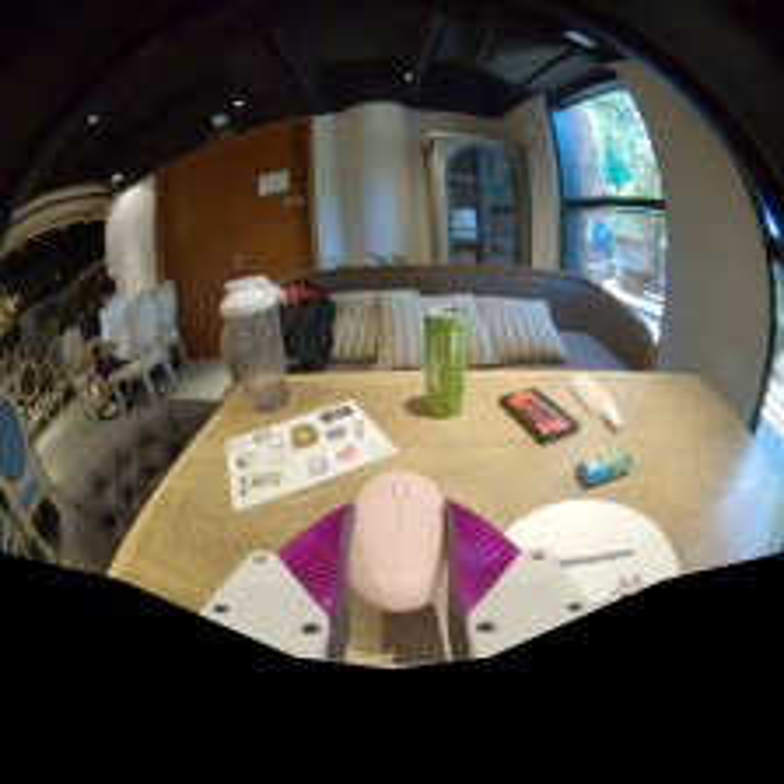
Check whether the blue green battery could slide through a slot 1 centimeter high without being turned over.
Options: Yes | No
No
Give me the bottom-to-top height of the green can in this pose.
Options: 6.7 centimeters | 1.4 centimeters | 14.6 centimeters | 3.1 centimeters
14.6 centimeters
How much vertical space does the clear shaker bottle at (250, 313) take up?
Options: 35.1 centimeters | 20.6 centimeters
20.6 centimeters
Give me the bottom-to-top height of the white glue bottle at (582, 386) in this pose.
1.9 centimeters
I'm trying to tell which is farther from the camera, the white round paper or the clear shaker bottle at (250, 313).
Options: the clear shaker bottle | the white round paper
the clear shaker bottle
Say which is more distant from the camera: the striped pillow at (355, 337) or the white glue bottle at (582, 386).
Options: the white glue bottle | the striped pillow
the striped pillow
